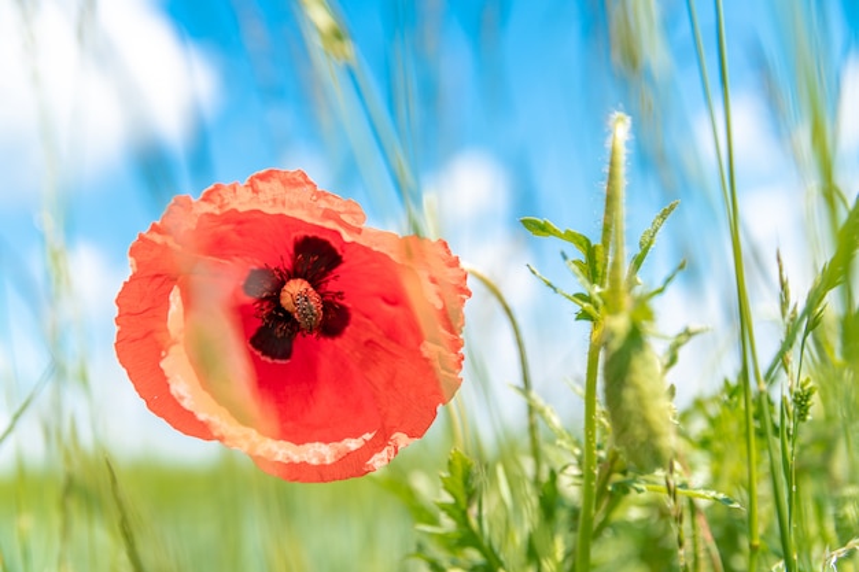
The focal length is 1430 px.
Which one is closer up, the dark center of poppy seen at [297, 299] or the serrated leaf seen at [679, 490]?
the serrated leaf
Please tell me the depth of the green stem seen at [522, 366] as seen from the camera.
0.293m
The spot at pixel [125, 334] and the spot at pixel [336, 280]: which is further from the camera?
the spot at pixel [336, 280]
